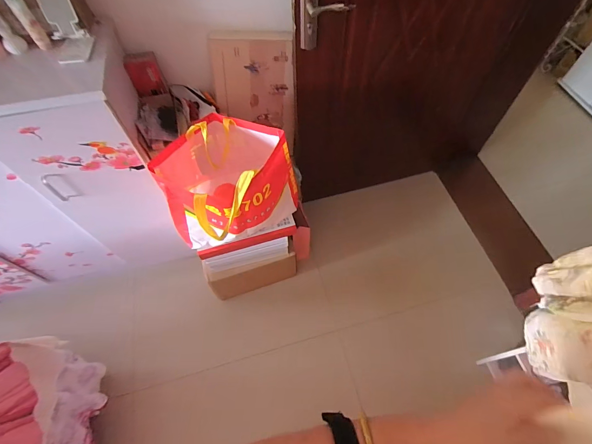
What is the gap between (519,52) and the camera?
121.9 cm

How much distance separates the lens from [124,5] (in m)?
0.981

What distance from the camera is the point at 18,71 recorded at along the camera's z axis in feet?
2.725

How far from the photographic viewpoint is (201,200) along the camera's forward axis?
75.3cm

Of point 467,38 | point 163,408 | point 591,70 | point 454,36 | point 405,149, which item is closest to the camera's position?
point 454,36

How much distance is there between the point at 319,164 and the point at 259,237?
20.71 inches

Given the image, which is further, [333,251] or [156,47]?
[333,251]

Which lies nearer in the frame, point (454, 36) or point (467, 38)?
point (454, 36)

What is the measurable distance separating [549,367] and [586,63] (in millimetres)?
2311

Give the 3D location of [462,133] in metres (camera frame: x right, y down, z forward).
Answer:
(0.843, -0.448, 1.528)

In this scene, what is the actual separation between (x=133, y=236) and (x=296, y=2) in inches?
43.24

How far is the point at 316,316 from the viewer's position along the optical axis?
155.2cm

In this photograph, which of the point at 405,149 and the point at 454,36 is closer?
the point at 454,36

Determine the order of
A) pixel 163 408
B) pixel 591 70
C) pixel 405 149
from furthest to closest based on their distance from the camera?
pixel 591 70, pixel 405 149, pixel 163 408

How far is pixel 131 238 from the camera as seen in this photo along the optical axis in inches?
54.44

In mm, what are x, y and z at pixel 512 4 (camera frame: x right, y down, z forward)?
(788, -793, 1073)

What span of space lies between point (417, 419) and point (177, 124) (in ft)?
3.231

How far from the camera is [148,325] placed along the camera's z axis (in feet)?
5.090

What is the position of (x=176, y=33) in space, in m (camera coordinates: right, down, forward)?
(-0.433, -0.691, 1.162)

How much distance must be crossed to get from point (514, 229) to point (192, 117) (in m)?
1.635

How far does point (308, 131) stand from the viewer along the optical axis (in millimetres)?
1287

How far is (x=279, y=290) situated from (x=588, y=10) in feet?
7.749

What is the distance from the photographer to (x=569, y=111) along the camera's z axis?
6.835 ft
